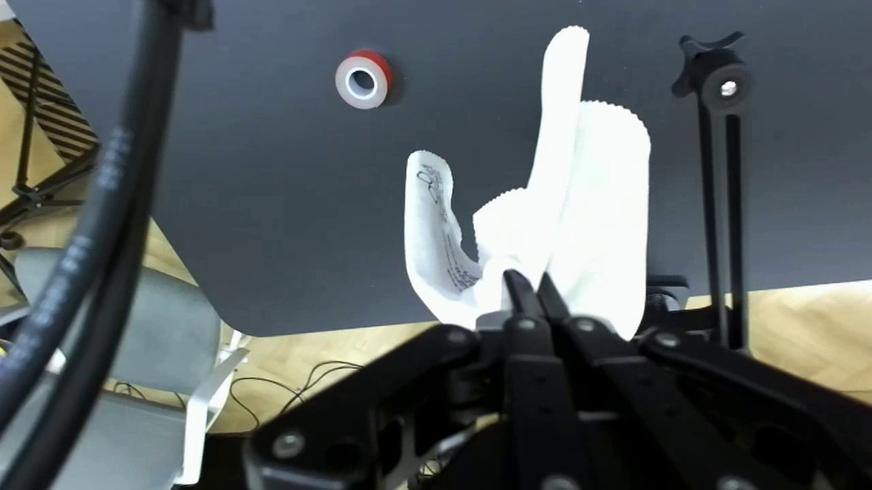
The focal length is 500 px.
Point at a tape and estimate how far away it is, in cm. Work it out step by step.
Position in the image: (348, 75)
Edge pixels: (344, 60), (385, 100)
Size in the image = √((385 - 344)² + (100 - 60)²) = 57 px
Actual size ≈ 5.3 cm
Depth = focal length · actual size / size in the image = 500 · 5.3 / 57 = 46.5 cm
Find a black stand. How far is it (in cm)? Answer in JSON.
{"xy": [734, 197], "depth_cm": 31.3}
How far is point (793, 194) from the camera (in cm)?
53.9
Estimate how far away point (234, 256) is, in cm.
69.3
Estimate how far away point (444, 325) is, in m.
0.122
